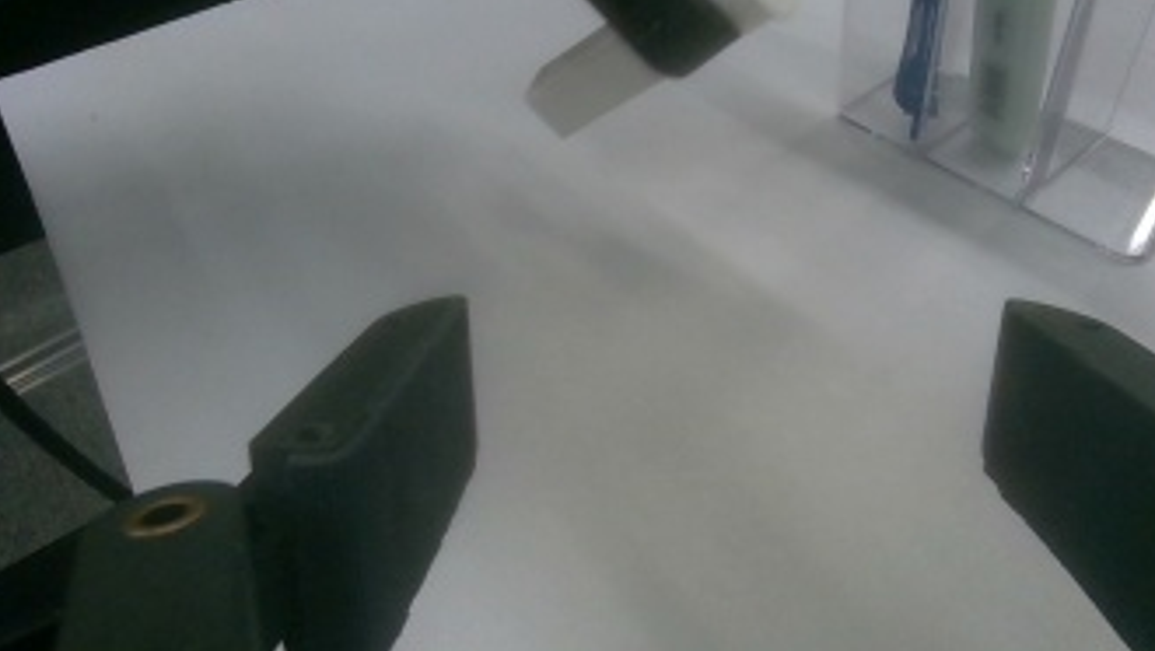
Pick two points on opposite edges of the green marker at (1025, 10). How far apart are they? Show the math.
Real size ≈ 2.2 cm
Endpoints: (976, 3), (1052, 15)
Size in the image = √((1052 − 976)² + (15 − 3)²) = 77 px
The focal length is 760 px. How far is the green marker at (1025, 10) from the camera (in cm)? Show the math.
Distance from the camera = focal length × real size ÷ size in the image = 760 × 2.2 ÷ 77 = 21.7 cm
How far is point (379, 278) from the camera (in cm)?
26.8
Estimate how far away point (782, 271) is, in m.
0.25
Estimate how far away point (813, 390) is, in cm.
21.8
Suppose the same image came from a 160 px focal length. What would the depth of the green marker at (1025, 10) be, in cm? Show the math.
Distance from the camera = focal length × real size ÷ size in the image = 160 × 2.2 ÷ 77 = 4.6 cm
